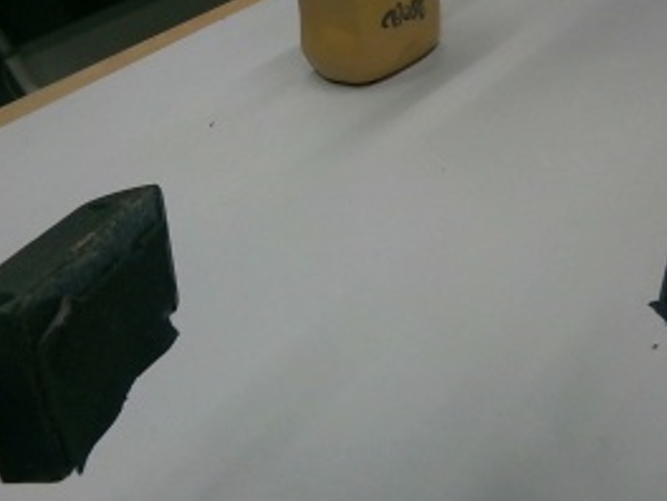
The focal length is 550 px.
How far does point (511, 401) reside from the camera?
151 mm

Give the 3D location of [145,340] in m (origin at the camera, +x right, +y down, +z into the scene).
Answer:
(-0.029, 0.014, 0.088)

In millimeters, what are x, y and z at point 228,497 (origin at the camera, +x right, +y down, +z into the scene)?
(-28, 66, 150)

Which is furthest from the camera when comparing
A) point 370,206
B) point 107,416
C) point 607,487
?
point 370,206

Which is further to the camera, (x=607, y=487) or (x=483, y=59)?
(x=483, y=59)

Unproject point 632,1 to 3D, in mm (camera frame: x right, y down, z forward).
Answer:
(186, -155, 320)

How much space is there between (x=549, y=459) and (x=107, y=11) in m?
1.808

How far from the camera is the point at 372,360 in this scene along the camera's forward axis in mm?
172

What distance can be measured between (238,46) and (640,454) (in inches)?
14.25

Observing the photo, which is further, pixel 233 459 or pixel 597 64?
pixel 597 64

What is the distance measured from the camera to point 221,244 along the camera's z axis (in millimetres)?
233

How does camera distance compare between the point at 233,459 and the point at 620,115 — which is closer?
the point at 233,459

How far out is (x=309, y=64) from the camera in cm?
34.9

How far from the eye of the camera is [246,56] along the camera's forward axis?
1.251ft

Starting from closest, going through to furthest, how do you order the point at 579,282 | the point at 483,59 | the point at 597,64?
the point at 579,282 < the point at 597,64 < the point at 483,59

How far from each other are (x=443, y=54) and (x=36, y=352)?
300 millimetres

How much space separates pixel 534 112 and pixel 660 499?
0.595 ft

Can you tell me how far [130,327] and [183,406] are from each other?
0.101 m

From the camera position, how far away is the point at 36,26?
1541mm

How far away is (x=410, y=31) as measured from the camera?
29.8 centimetres

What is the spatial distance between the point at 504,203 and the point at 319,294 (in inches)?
3.20

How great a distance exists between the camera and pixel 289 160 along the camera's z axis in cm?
26.9

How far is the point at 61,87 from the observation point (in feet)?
1.529
